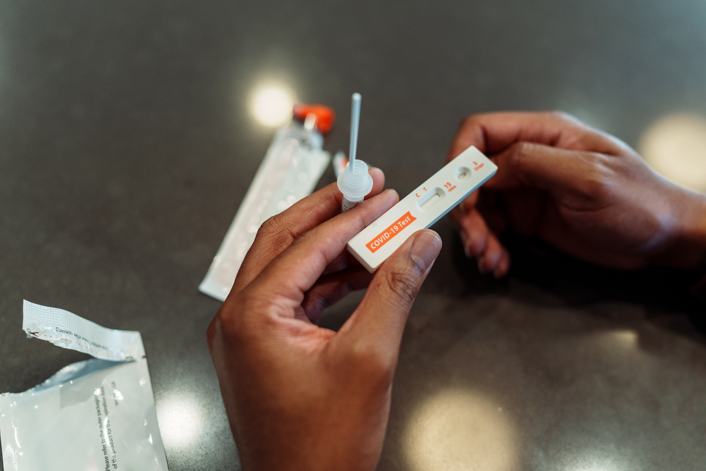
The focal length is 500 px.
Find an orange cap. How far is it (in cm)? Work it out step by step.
Pixel: (318, 112)
Opposite edges: (294, 106), (333, 122)
Size in pixels = sqrt((333 - 294)^2 + (122 - 106)^2) = 42 px
Real size: about 2.3 cm
Depth = focal length * real size / size in pixels = 500 * 2.3 / 42 = 27.4 cm
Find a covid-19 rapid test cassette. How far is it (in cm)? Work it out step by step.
Pixel: (421, 208)
Opposite edges: (355, 257), (486, 157)
Size in pixels = sqrt((486 - 355)^2 + (257 - 157)^2) = 165 px
Real size: about 6.4 cm
Depth = focal length * real size / size in pixels = 500 * 6.4 / 165 = 19.4 cm
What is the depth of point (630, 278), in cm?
24.7
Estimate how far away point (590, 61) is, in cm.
30.6
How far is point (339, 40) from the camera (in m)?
0.307
